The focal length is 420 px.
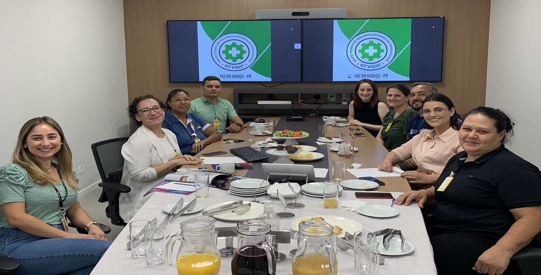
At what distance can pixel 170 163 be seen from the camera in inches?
113

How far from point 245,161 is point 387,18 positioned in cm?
395

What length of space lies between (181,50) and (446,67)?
3846mm

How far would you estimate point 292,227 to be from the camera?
64.0 inches

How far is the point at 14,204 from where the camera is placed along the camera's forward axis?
6.48ft

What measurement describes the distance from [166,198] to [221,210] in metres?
0.44

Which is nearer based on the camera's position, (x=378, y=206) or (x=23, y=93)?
(x=378, y=206)

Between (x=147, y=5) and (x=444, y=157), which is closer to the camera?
(x=444, y=157)

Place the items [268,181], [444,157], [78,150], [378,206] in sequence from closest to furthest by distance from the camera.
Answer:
1. [378,206]
2. [268,181]
3. [444,157]
4. [78,150]

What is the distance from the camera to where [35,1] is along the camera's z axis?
397 centimetres

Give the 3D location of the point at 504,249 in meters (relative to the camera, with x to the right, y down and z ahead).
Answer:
(0.96, 0.46, 1.73)

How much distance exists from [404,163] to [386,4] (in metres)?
3.45

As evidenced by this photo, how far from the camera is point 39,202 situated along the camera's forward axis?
6.87ft

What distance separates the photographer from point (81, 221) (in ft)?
7.52

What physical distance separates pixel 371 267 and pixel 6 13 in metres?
3.70

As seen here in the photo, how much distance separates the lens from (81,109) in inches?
190

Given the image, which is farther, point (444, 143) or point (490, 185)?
point (444, 143)

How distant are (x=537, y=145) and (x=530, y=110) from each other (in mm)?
417

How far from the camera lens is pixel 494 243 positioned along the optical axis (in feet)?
6.29

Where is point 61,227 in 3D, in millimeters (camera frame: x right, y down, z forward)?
(-1097, 472, 2215)

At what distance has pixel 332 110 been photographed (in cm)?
643

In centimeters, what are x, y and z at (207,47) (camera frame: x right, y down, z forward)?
(-92, -132, 619)

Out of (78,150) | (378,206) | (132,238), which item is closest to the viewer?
(132,238)
